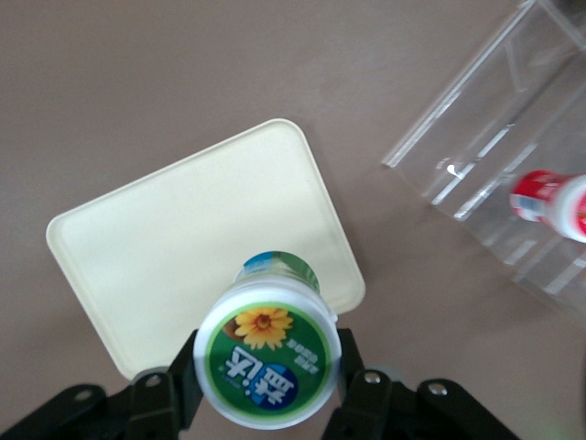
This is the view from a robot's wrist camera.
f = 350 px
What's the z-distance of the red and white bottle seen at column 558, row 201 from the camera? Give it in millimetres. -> Close to 290 millimeters.
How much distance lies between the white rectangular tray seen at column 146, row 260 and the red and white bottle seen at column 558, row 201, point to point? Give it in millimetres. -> Around 468 millimeters.
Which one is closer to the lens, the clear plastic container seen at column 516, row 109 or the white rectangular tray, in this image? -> It's the clear plastic container.
